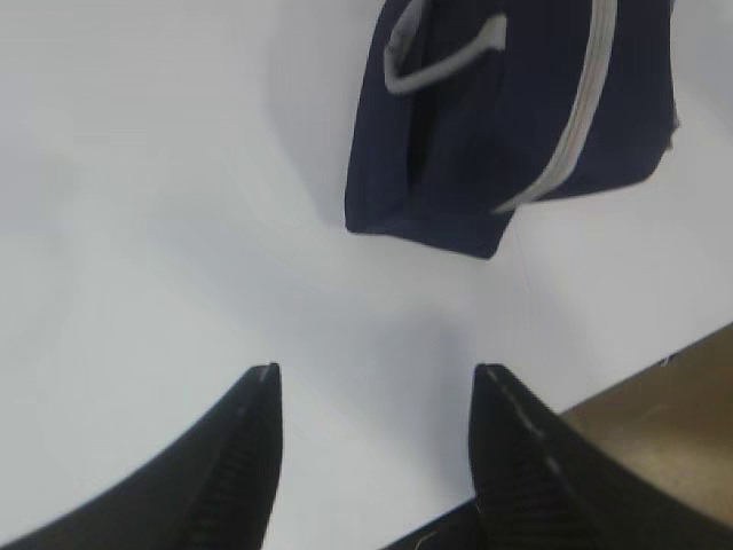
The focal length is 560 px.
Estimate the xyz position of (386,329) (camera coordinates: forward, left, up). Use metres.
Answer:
(0.451, -0.016, -0.059)

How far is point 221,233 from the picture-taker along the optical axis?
465mm

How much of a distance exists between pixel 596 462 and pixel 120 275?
432 millimetres

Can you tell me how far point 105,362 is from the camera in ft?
1.40

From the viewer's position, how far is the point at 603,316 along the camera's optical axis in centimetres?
46.8

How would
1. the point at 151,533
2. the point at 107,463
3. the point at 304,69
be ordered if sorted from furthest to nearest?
the point at 304,69 → the point at 107,463 → the point at 151,533

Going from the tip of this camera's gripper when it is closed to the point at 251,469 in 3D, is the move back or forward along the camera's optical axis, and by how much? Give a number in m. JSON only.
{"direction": "back", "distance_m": 0.027}

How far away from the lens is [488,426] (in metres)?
0.10

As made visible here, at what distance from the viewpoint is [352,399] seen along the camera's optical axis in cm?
43.2

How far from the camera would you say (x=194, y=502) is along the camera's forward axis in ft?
0.23

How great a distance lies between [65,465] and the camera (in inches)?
15.79

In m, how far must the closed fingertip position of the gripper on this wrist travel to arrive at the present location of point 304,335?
0.33

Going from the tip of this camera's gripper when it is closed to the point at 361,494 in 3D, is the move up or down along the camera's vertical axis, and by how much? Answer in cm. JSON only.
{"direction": "down", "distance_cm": 14.1}

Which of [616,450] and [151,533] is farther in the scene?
[616,450]

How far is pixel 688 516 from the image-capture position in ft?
0.22

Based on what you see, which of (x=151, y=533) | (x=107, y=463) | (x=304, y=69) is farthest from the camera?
(x=304, y=69)

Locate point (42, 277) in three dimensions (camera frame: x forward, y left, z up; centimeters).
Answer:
(44.3, 25.2, -1.7)

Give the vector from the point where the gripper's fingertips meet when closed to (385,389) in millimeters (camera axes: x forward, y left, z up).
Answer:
(316, -12, -71)

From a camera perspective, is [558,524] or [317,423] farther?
[317,423]

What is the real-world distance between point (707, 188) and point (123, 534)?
57.0 centimetres

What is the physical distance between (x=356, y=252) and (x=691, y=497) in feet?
1.04

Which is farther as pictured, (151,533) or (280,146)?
(280,146)

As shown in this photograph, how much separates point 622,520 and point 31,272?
0.48 m

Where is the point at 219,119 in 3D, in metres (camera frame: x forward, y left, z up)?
(0.499, 0.130, 0.121)

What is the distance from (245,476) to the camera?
0.09m

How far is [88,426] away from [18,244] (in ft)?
0.52

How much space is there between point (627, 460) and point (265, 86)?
43.3 cm
